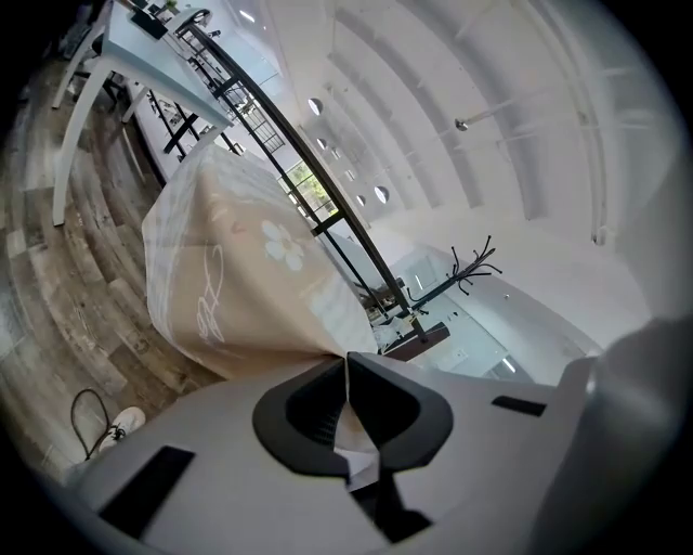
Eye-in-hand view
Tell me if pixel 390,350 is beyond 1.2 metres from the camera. yes
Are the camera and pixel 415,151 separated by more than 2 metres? yes
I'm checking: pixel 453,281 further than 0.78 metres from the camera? yes
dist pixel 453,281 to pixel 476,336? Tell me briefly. They're about 3.04 metres apart.
